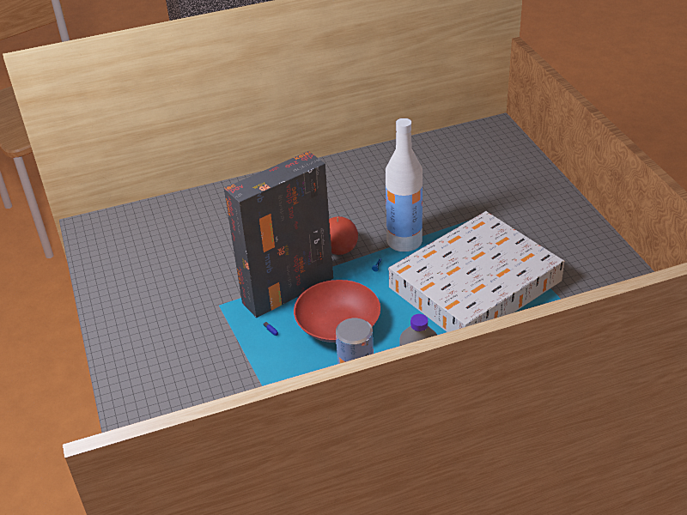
[INFO] estimated depth of the spot at pixel (282, 205): 6 feet
[INFO] the bowl at (334, 307) z-depth: 6 feet
[INFO] closer one (the box at (280, 232), the spot at pixel (579, 411)): the spot at pixel (579, 411)
[INFO] the bottle at (404, 193) distance to camera: 6 feet
[INFO] depth to the spot at pixel (512, 310): 6 feet
[INFO] distance from camera to the spot at pixel (606, 417): 5 feet
